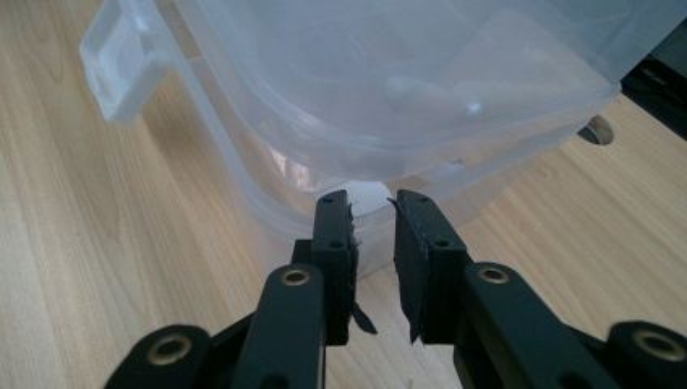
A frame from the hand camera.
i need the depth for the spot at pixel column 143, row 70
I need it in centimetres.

16.7 centimetres

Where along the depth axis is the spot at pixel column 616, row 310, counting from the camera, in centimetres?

23.3 centimetres

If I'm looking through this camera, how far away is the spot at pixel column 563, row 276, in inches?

9.4 inches

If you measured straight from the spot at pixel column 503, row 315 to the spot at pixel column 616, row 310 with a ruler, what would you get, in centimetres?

24.4 centimetres

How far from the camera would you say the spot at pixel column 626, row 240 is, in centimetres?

26.6 centimetres

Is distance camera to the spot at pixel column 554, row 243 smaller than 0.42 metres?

yes

